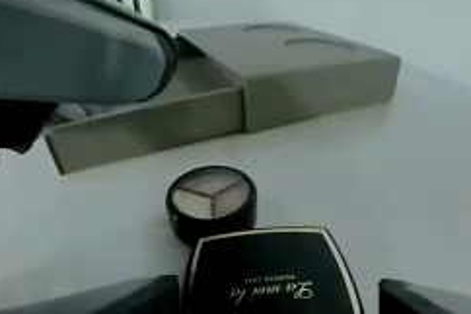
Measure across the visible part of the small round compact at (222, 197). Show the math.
Real size ≈ 4.5 cm
Endpoints: (170, 215), (253, 187)
Apparent size = √((253 − 170)² + (215 − 187)²) = 88 px
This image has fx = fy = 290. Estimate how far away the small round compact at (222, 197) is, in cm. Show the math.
Depth = focal length × real size ÷ apparent size = 290 × 4.5 ÷ 88 = 14.8 cm
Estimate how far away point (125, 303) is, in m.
0.076
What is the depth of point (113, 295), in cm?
8.0
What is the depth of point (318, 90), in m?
0.259
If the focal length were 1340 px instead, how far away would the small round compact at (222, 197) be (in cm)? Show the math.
Depth = focal length × real size ÷ apparent size = 1340 × 4.5 ÷ 88 = 68.5 cm
